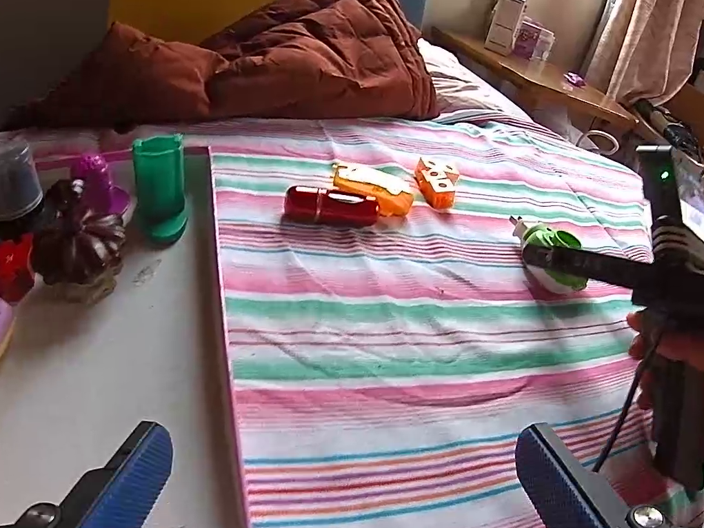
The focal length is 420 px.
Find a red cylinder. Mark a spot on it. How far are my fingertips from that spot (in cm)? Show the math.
Where the fingertips would meet: at (341, 412), depth ~ 13.1 cm
Red cylinder: at (305, 204), depth ~ 30.7 cm
Ahead = object depth - fingertip depth = 30.7 - 13.1 = 17.6 cm
Right of the fingertips ~ -2.7 cm
Down from the fingertips ~ -10.7 cm
Straight-line distance = sqrt(ahead**2 + right**2 + down**2) = sqrt(17.6**2 + (-2.7)**2 + (-10.7)**2) = 20.8 cm
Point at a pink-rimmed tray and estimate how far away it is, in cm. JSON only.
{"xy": [79, 375], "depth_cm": 18.9}
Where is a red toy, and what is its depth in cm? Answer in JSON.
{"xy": [10, 278], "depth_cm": 20.4}
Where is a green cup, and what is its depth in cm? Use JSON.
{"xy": [156, 157], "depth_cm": 24.3}
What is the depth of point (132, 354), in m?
0.205
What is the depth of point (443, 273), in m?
0.314
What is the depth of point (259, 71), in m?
0.399
